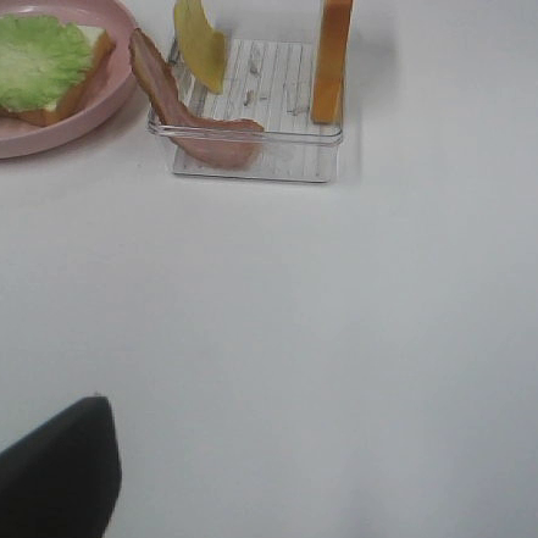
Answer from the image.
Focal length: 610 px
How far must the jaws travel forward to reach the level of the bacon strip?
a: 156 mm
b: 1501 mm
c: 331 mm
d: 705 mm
c

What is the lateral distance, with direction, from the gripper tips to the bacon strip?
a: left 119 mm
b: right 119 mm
a

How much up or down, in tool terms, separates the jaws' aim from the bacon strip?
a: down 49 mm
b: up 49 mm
b

